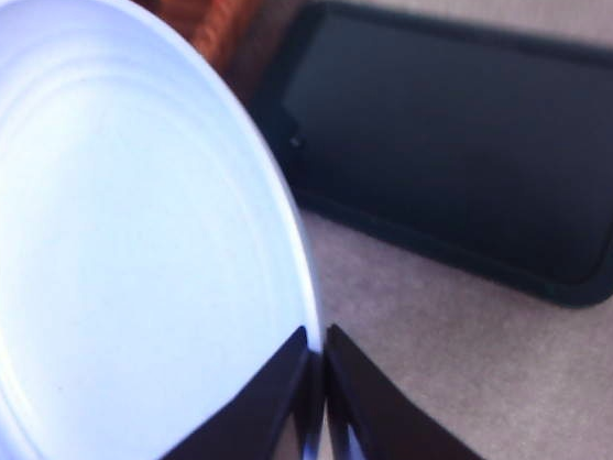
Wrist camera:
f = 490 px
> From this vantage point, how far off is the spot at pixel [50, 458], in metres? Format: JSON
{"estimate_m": 0.183}
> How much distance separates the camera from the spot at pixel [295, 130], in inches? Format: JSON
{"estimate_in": 14.2}
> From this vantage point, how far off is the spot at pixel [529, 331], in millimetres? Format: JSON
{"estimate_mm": 278}
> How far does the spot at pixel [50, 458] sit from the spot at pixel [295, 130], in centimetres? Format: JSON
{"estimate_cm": 25.1}
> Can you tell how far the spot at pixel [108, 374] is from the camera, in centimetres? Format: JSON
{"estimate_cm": 17.1}
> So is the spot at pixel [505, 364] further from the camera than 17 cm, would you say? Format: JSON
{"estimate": true}
